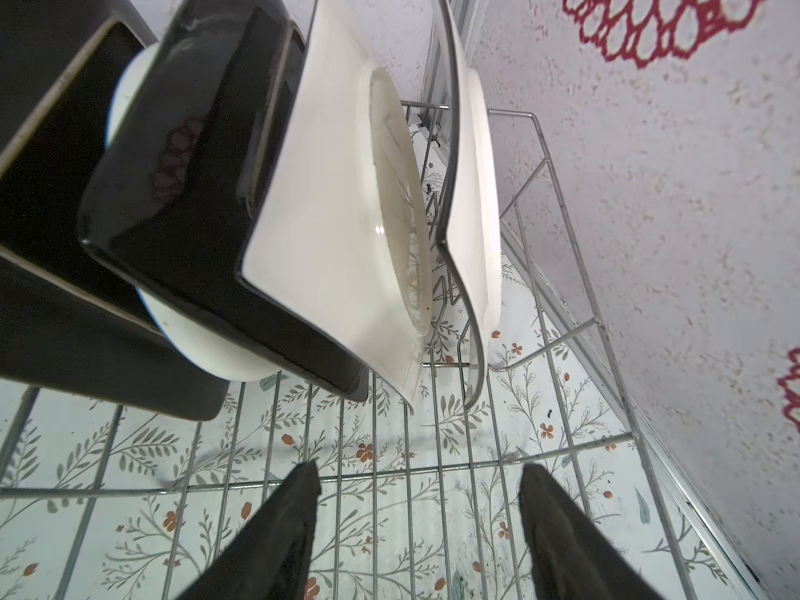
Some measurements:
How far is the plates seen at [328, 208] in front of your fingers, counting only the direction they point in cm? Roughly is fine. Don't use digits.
Six centimetres

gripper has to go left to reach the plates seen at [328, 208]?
Yes

